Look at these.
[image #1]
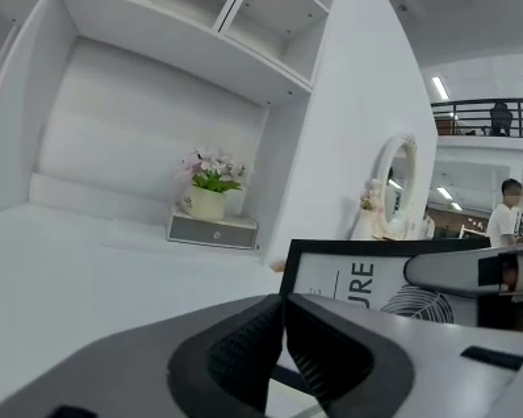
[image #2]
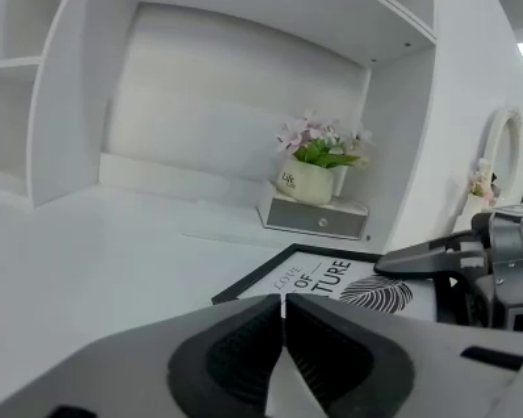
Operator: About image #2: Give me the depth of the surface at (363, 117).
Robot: ~496 millimeters.
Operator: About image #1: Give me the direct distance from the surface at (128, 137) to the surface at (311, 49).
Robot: ~615 millimeters.
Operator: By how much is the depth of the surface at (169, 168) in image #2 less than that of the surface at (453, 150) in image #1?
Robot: 2009 millimeters.
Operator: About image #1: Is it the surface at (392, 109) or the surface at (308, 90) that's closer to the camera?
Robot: The surface at (308, 90).
